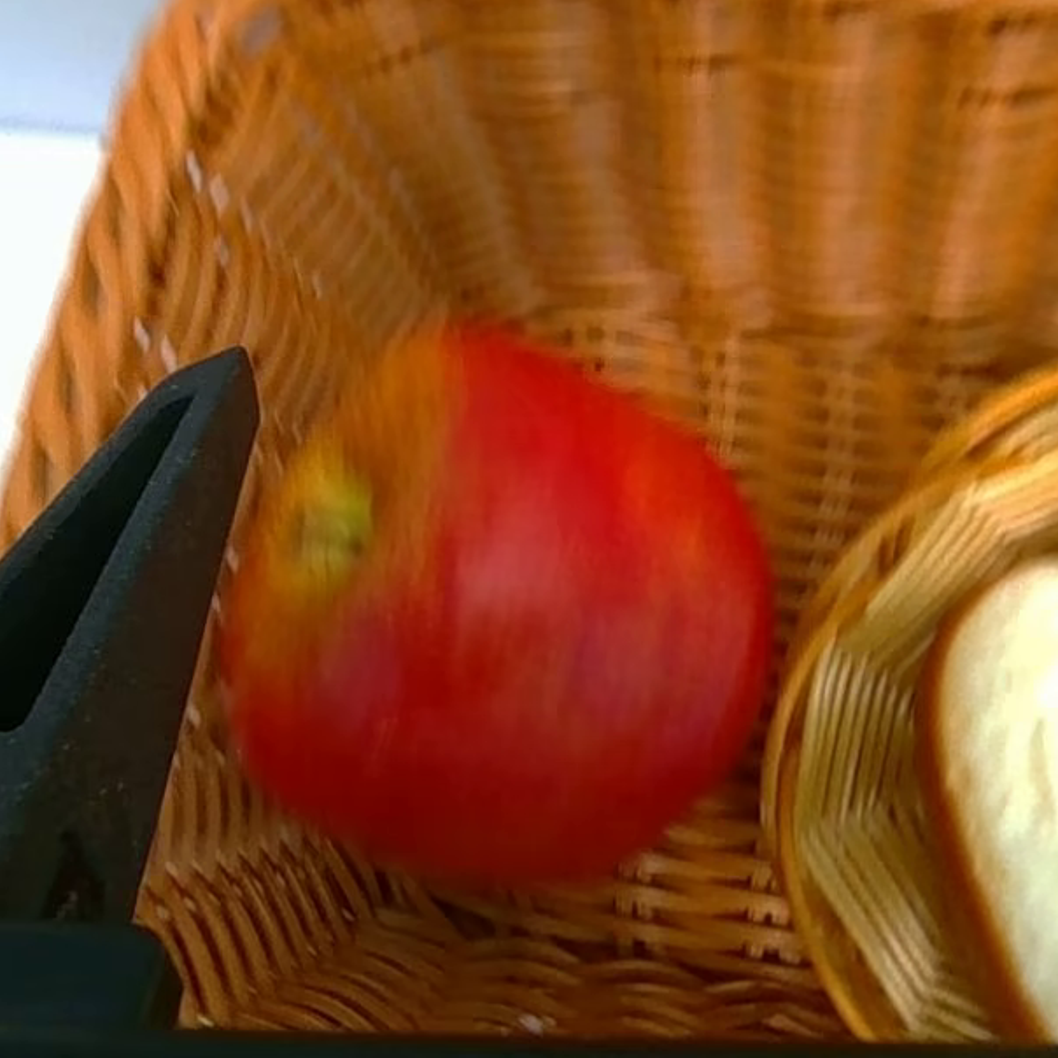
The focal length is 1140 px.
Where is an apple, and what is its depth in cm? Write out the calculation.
Pixel: (496, 610)
Endpoints: (368, 859), (635, 398)
Apparent size = √((635 - 368)² + (859 - 398)²) = 533 px
Physical size ≈ 7.1 cm
Depth = focal length · physical size / apparent size = 1140 · 7.1 / 533 = 15.2 cm
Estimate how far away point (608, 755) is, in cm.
14.6
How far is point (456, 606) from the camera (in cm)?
13.9
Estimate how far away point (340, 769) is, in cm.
14.2
